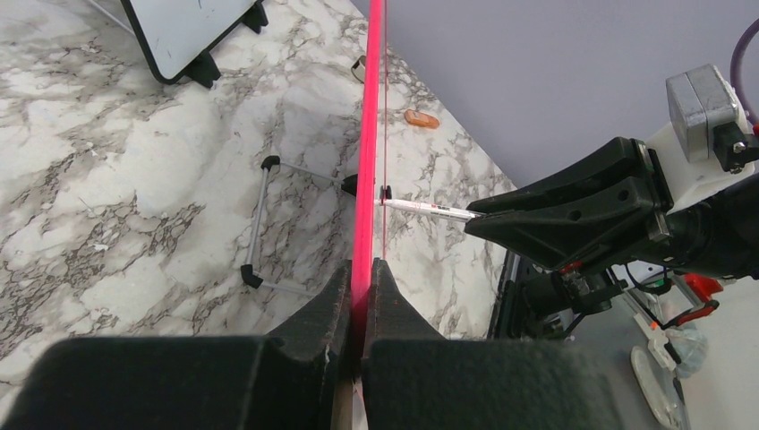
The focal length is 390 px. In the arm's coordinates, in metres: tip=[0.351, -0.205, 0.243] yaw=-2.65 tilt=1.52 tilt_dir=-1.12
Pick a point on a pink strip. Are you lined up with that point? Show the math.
Pink strip: pixel (356, 272)
Where the gripper would land if it went straight down: (198, 387)
Gap right in the image ≈ -0.018 m (measured parallel to the ground, though from here the point appears right of the landing spot)
Gap up in the image ≈ -0.017 m (measured parallel to the ground, though from here the point appears above the landing spot)
Image right, in the arm's axes = (cos(yaw), sin(yaw)) = (cos(-2.65), sin(-2.65)) = (-0.882, -0.472)
Image up, in the arm's axes = (-sin(yaw), cos(yaw)) = (0.472, -0.882)
Move = gap right × image right + gap up × image up = -0.018 × (-0.882, -0.472) + (-0.017) × (0.472, -0.882) = (0.008, 0.023) m
Target = tip + move = (0.351, -0.205) + (0.008, 0.023) = (0.359, -0.182) m
Distance to move = √(0.008² + 0.023²) = 0.024 m
Lined up (within 0.02 m)? 0.024 ≥ 0.02, so no
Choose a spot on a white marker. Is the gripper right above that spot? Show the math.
White marker: pixel (456, 217)
Where the gripper would land if it went straight down: (198, 387)
Gap right in the image ≈ 0.126 m
Gap up in the image ≈ 0.114 m
Image right, in the arm's axes = (cos(yaw), sin(yaw)) = (cos(-2.65), sin(-2.65)) = (-0.882, -0.472)
Image up, in the arm's axes = (-sin(yaw), cos(yaw)) = (0.472, -0.882)
Move = gap right × image right + gap up × image up = 0.126 × (-0.882, -0.472) + 0.114 × (0.472, -0.882) = (-0.057, -0.160) m
Target = tip + move = (0.351, -0.205) + (-0.057, -0.160) = (0.294, -0.365) m
Distance to move = √((-0.057)² + (-0.160)²) = 0.170 m
Lined up (within 0.02 m)? 0.170 ≥ 0.02, so no
